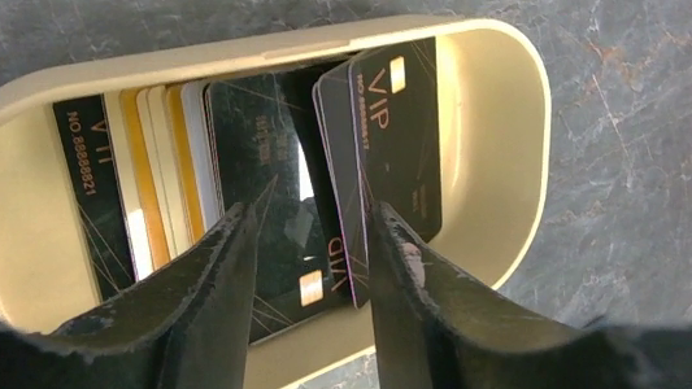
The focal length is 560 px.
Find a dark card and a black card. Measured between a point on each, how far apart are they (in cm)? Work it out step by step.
Dark card: at (79, 113), depth ≈ 15.3 cm
Black card: at (256, 143), depth ≈ 16.4 cm
Difference in the image plane ≈ 4.8 cm
Depth difference = 16.4 − 15.3 = 1.1 cm
Straight-line distance = √(difference in the image plane² + depth difference²) = √(4.8² + 1.1²) = 4.9 cm
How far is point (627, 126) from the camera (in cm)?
29.9
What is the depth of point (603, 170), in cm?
29.8
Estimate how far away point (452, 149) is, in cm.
23.2
